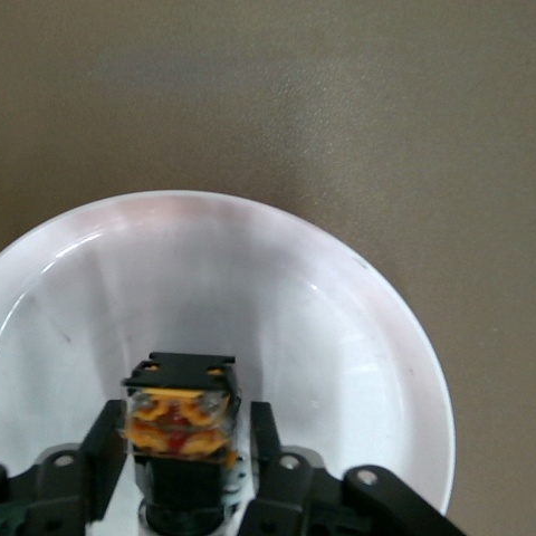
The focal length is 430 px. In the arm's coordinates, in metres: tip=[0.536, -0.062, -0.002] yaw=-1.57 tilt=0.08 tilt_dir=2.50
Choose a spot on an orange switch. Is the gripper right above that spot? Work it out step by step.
Orange switch: pixel (181, 420)
Where the gripper would land: (191, 427)
Error right in the image ≈ 0.000 m
Error up in the image ≈ 0.018 m
Image right, in the arm's axes = (cos(yaw), sin(yaw)) = (cos(-1.57), sin(-1.57)) = (0.001, -1.000)
Image up, in the arm's axes = (-sin(yaw), cos(yaw)) = (1.000, 0.001)
Move = error right × image right + error up × image up = 0.000 × (0.001, -1.000) + 0.018 × (1.000, 0.001) = (0.018, 0.000) m
Goal = tip + move = (0.536, -0.062) + (0.018, 0.000) = (0.554, -0.062) m
Distance to move = √(0.018² + 0.000²) = 0.018 m
Lined up (within 0.02 m)? 0.018 < 0.02, so yes
